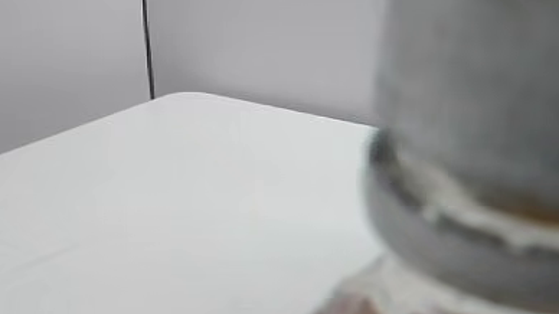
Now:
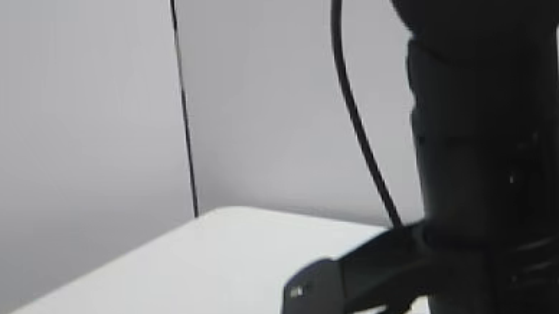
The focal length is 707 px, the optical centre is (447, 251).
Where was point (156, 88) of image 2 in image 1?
out of view
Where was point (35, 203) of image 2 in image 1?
out of view
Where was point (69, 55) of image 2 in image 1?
out of view
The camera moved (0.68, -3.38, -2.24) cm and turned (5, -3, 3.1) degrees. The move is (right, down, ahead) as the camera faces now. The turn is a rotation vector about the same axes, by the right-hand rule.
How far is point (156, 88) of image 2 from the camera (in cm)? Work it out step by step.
Same point in image 1: out of view, so can't triangulate
Estimated depth ≈ 73.0 cm
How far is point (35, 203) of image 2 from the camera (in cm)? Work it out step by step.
Same point in image 1: out of view, so can't triangulate
Estimated depth ≈ 66.6 cm
